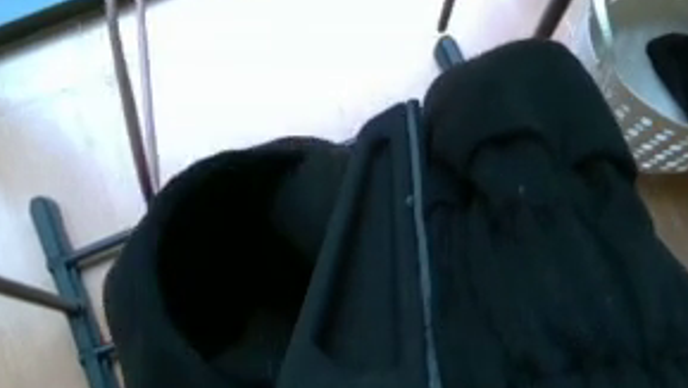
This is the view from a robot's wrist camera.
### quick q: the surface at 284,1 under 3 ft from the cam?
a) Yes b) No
b)

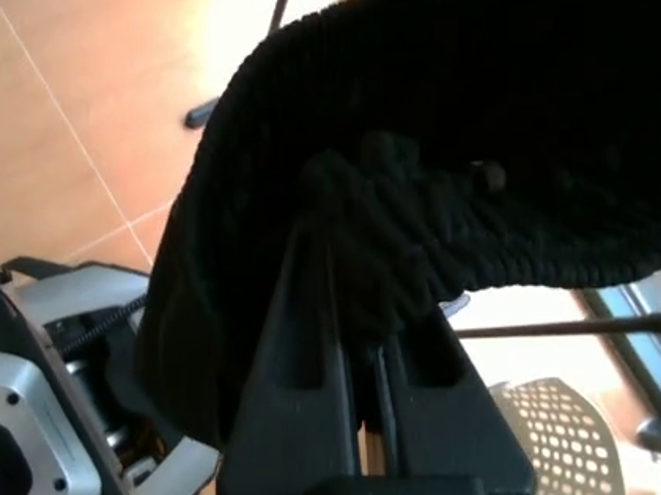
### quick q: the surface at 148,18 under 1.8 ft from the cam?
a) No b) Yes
a)

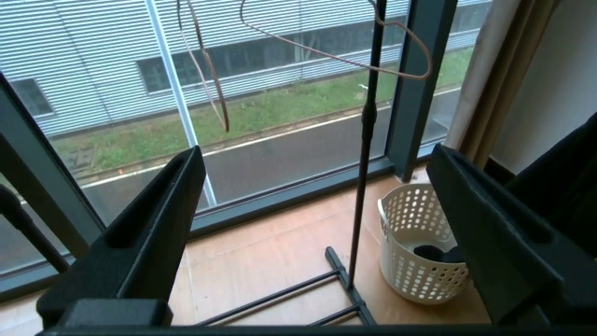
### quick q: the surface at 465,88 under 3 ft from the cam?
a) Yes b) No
b)

